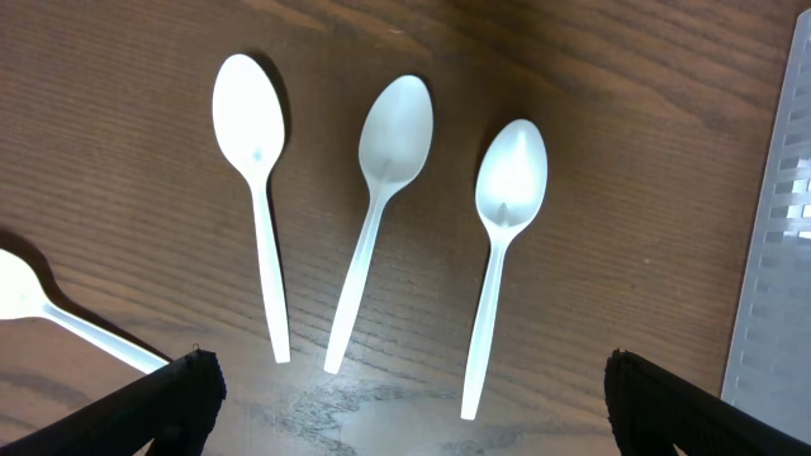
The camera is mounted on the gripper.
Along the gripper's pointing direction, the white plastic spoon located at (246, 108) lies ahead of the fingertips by 15.6 cm.
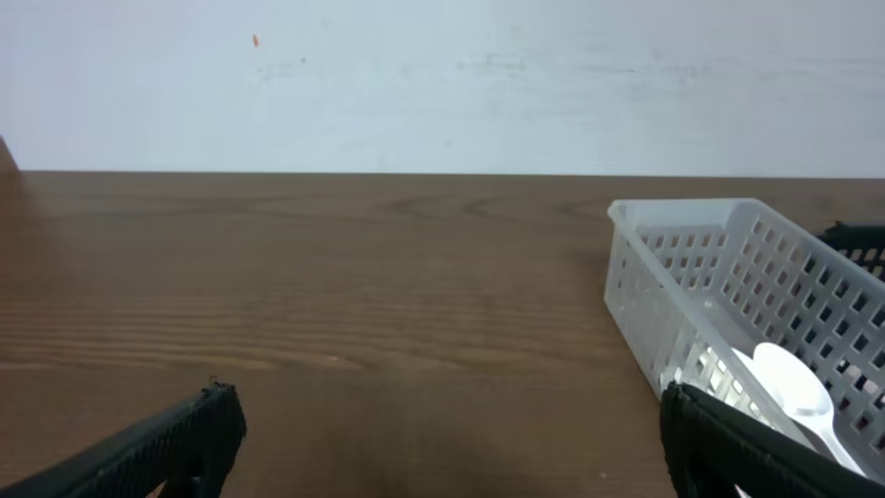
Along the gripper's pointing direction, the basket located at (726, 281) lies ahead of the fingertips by 25.5 cm.
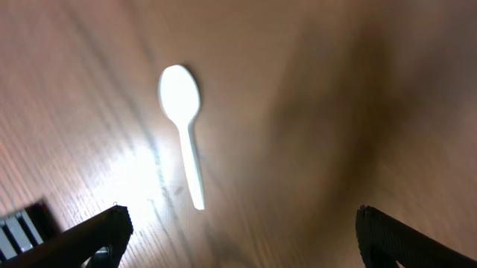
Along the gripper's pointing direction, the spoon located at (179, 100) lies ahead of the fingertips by 19.0 cm.
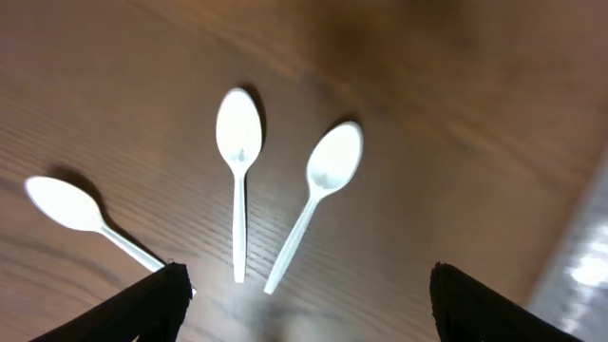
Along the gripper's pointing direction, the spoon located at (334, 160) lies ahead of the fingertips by 16.1 cm.
